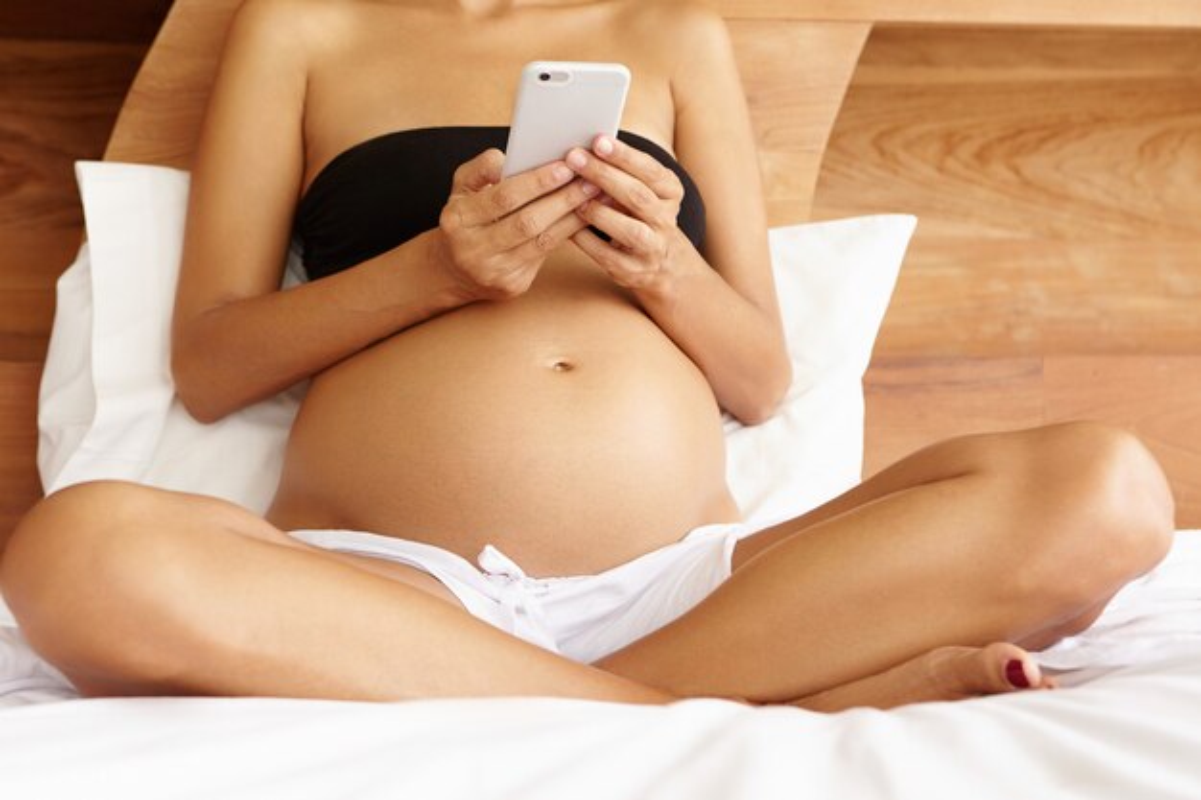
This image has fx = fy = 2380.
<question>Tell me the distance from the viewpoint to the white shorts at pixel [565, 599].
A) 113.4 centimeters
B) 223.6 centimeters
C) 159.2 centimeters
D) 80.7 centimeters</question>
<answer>C</answer>
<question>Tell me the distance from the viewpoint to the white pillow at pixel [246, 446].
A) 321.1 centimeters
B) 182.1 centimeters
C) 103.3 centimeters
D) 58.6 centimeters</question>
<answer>B</answer>
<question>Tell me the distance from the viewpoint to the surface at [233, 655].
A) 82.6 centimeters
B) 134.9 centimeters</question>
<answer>B</answer>
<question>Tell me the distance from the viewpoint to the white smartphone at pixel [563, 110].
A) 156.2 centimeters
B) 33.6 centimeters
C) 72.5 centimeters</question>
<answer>A</answer>
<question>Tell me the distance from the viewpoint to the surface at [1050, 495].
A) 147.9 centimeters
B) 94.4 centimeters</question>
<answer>A</answer>
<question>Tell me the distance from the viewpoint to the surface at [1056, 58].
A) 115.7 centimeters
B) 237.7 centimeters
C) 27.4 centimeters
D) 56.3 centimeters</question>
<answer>B</answer>
